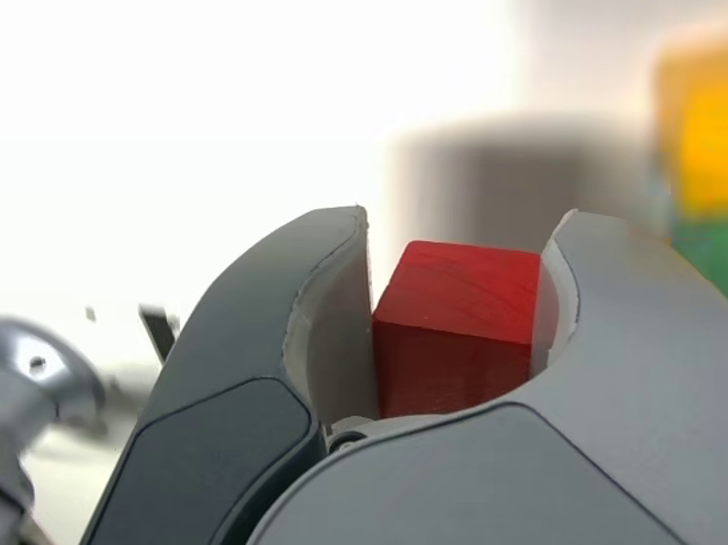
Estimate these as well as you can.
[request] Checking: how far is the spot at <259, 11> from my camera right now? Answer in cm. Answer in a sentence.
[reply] I'd say 19.6 cm.
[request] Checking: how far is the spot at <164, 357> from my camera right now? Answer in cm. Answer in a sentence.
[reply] I'd say 34.1 cm.
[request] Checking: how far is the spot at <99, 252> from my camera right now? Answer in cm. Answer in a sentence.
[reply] I'd say 30.1 cm.
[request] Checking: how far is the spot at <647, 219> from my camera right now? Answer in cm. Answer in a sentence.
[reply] I'd say 20.1 cm.
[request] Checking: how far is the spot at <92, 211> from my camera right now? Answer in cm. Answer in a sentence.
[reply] I'd say 28.2 cm.
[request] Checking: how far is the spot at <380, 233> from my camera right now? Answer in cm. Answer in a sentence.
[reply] I'd say 24.0 cm.
